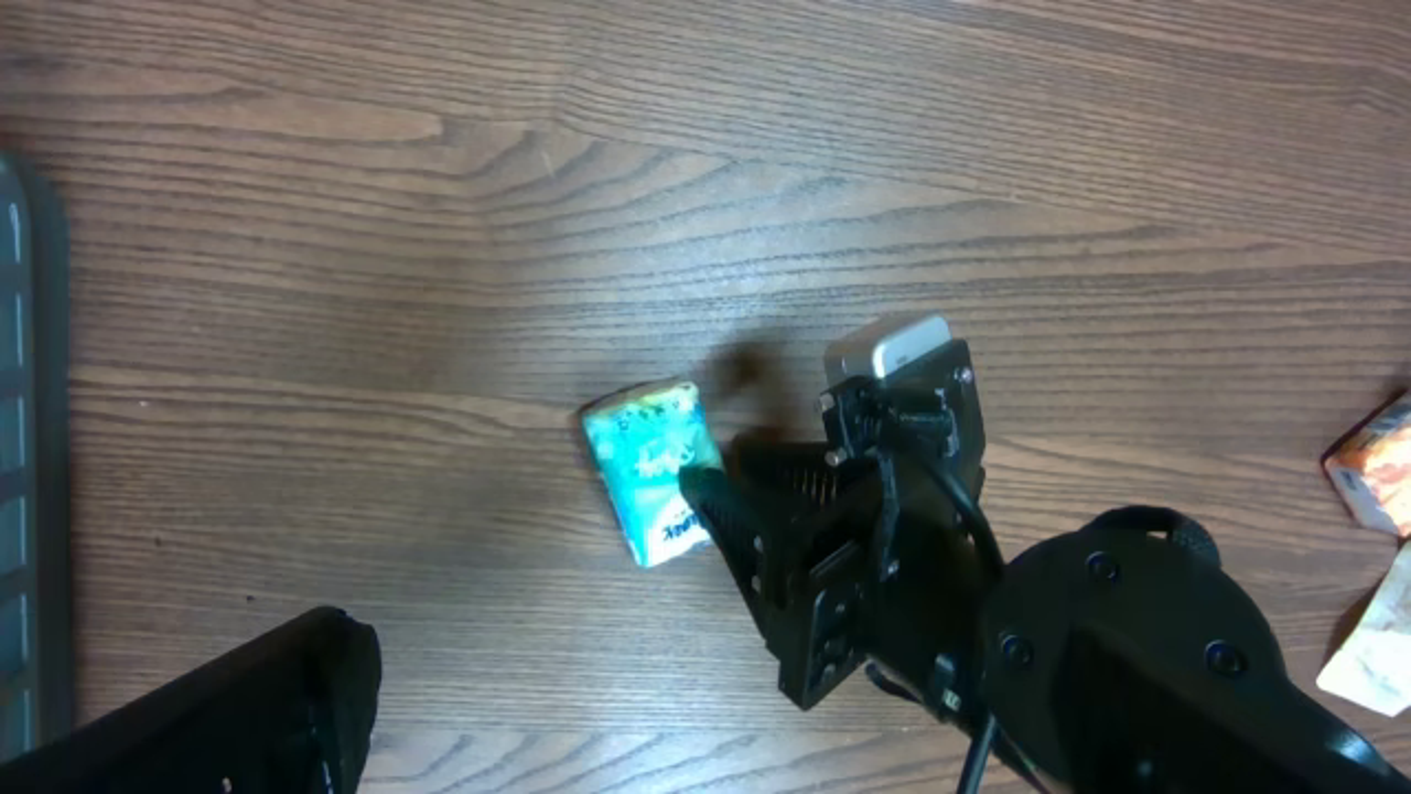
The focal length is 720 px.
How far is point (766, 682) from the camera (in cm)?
36.4
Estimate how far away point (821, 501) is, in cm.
25.9
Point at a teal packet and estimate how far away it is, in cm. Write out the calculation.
Position in the image: (644, 426)
Endpoints: (634, 389), (688, 548)
Apparent size = √((688 - 634)² + (548 - 389)²) = 168 px
Real size ≈ 7.5 cm
Depth = focal length · real size / apparent size = 720 · 7.5 / 168 = 32.1 cm
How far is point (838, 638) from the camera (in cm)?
24.4
